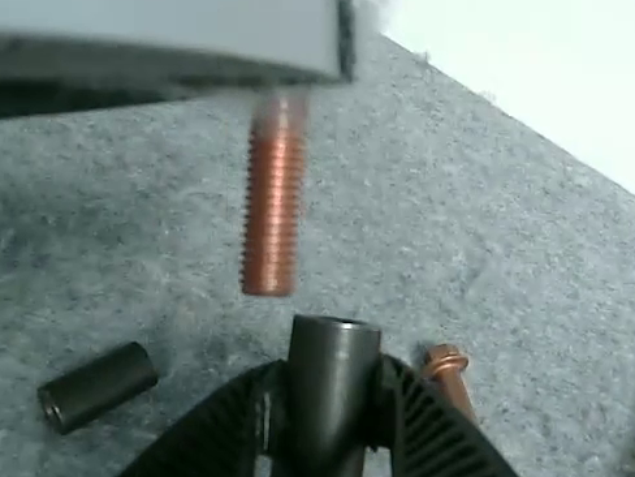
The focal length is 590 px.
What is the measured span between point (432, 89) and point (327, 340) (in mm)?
360

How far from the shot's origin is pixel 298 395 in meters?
0.12

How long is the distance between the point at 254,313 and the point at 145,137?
12.1cm

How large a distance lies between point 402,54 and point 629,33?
16.5 cm

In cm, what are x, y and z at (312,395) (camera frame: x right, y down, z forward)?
(-0.1, 3.2, 11.9)

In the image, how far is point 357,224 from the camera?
307 millimetres

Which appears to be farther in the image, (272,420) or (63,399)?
(63,399)

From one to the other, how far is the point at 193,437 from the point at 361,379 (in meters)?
0.04

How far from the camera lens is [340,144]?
1.170 feet

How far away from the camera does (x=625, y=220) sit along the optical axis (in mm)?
387

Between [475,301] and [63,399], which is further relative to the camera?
[475,301]

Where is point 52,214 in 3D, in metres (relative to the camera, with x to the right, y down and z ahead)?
(-0.111, -0.010, 0.257)

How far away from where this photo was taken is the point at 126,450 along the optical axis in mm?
194

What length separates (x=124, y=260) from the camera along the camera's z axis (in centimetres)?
24.9

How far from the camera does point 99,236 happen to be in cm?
25.5

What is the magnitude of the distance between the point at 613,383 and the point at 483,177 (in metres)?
0.15

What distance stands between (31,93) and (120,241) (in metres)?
0.17

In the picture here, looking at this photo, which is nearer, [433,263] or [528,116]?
[433,263]

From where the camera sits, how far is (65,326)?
221mm

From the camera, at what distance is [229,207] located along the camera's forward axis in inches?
11.38

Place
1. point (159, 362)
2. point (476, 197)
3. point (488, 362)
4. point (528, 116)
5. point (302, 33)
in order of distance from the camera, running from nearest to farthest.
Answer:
point (302, 33)
point (159, 362)
point (488, 362)
point (476, 197)
point (528, 116)

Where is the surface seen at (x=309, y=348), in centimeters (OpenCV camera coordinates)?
(-0.2, 2.3, 12.2)

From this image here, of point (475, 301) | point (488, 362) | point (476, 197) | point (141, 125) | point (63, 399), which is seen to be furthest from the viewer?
point (476, 197)
